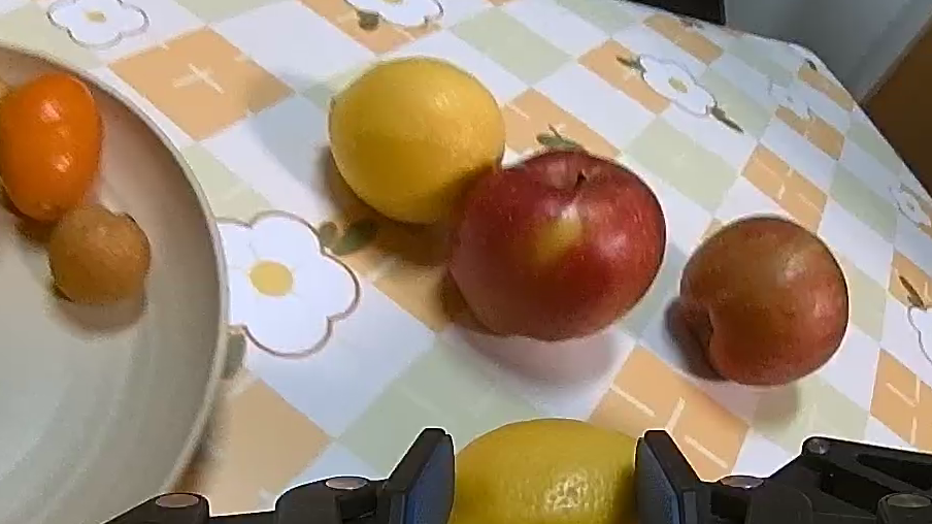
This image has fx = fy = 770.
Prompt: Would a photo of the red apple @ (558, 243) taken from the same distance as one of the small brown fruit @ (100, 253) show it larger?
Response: Yes.

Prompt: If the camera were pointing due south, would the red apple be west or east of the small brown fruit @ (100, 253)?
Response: West.

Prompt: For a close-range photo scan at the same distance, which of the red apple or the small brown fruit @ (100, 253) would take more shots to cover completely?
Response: The red apple.

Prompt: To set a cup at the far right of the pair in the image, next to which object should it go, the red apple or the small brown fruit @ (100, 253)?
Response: The red apple.

